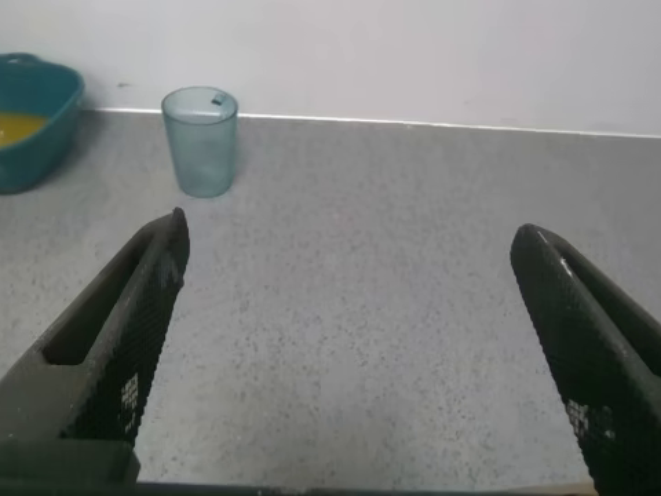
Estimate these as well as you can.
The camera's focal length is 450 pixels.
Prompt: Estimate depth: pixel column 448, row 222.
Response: It's 58.6 cm away.

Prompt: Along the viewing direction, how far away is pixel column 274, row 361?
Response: Estimated at 41.0 cm.

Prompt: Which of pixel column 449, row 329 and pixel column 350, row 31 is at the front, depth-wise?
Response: That's pixel column 449, row 329.

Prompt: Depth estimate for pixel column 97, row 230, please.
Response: Estimated at 48.9 cm.

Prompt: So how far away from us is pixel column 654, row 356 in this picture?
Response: Maybe 8.3 cm.

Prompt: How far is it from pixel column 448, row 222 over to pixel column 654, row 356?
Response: About 51.4 cm, straight-line.

